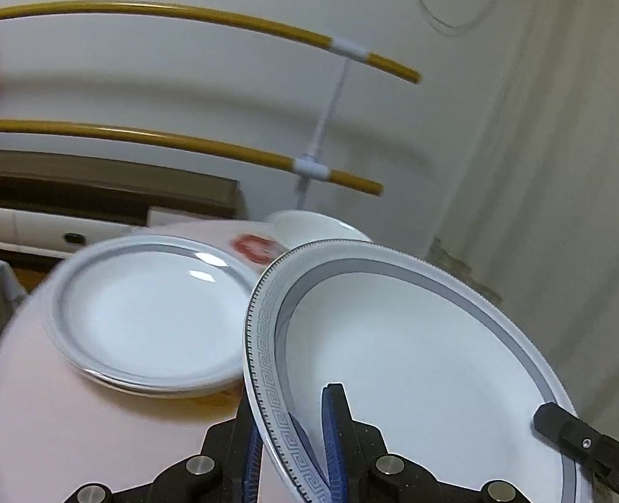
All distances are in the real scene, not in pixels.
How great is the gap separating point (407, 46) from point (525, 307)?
116.2cm

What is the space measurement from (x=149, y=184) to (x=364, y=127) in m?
0.937

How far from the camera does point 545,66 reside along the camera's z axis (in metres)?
1.049

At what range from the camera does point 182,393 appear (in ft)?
0.781

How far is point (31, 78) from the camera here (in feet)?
3.838

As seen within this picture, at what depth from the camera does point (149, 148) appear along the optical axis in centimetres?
144.6

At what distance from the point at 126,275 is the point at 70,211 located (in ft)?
3.788

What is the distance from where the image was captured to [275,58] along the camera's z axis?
1.364 m

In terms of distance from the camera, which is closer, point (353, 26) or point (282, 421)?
point (282, 421)

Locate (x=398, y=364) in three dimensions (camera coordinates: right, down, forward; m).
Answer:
(0.039, 0.048, 0.151)

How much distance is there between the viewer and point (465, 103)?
1.547 meters

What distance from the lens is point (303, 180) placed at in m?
1.335

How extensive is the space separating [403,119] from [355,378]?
63.87 inches

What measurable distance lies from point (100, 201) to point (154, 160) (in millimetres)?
348

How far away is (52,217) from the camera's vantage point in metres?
1.158

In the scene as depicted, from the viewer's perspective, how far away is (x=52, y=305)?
0.797ft

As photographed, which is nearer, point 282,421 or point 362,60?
point 282,421

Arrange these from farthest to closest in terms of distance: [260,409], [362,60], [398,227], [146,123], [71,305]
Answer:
[398,227] → [146,123] → [362,60] → [71,305] → [260,409]

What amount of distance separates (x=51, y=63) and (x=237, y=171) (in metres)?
1.028

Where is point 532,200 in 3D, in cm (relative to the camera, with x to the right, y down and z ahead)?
(76.9, -19.8, 110.4)

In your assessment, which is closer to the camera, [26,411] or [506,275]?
[26,411]

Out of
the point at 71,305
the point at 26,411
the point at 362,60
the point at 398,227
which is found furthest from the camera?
the point at 398,227

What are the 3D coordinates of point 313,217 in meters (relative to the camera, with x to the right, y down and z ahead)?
(0.005, -0.043, 0.474)
